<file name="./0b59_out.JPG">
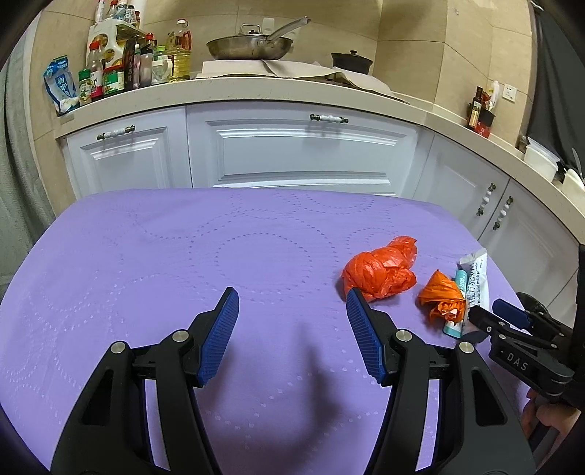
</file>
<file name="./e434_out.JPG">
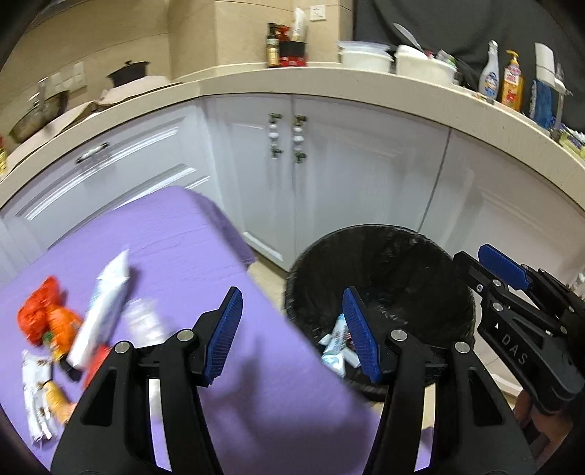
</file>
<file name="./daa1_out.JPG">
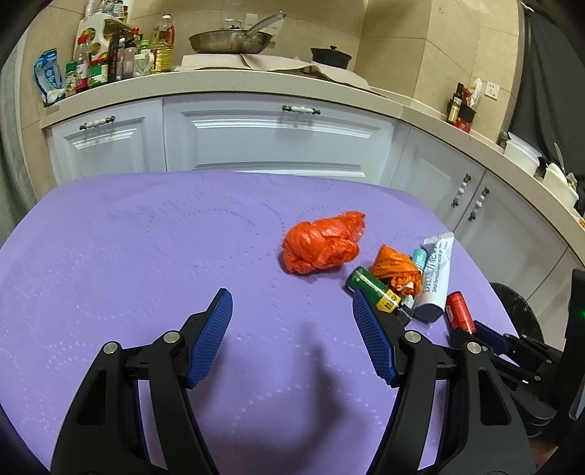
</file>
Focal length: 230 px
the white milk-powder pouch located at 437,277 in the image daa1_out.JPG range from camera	19 cm.
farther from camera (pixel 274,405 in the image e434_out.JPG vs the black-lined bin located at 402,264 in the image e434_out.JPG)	The black-lined bin located at 402,264 in the image e434_out.JPG.
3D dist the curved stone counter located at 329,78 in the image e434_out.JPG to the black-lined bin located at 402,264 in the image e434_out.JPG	36 cm.
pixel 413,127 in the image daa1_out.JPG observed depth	67 cm.
